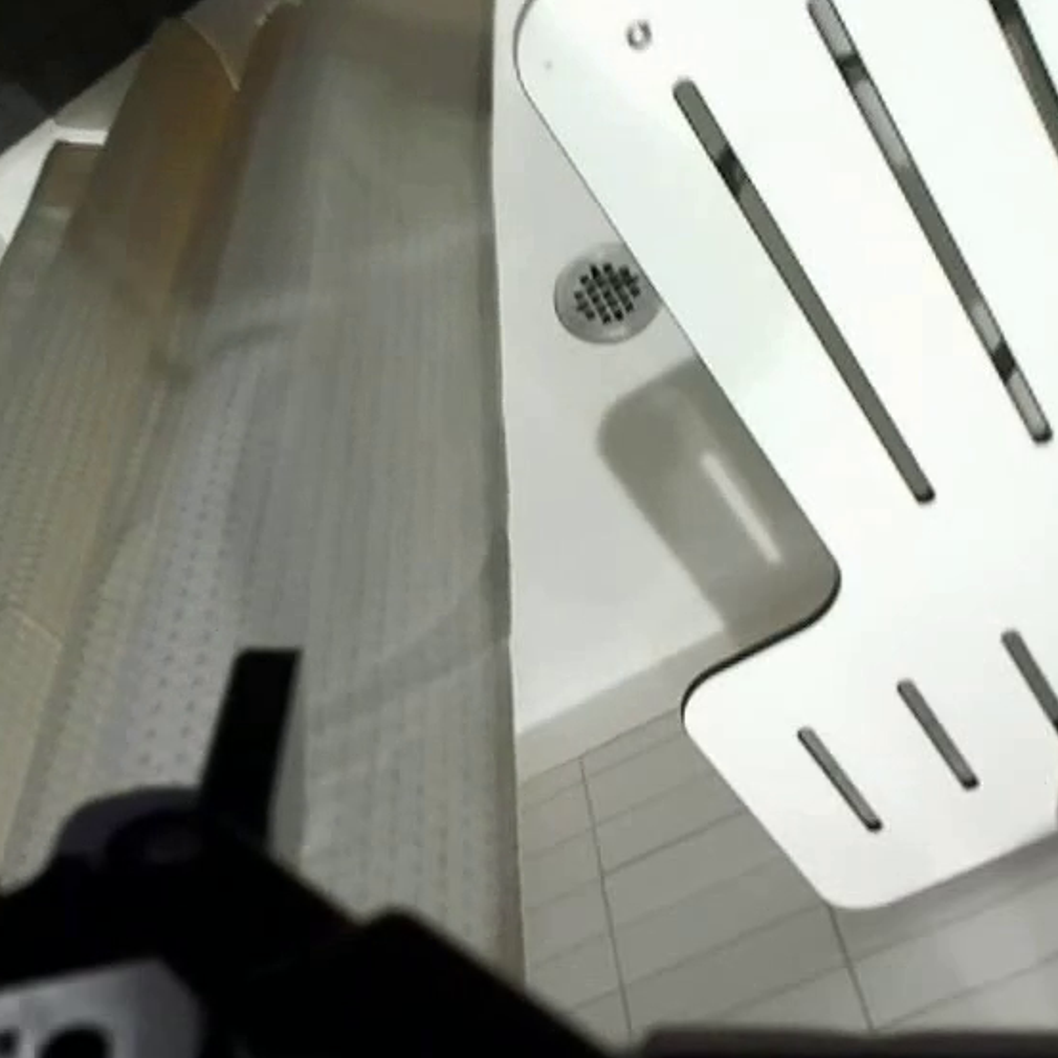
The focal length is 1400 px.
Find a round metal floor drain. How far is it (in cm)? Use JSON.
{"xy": [607, 303], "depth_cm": 149.8}
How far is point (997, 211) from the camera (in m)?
0.91
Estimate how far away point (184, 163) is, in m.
1.02
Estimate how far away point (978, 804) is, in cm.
121.7
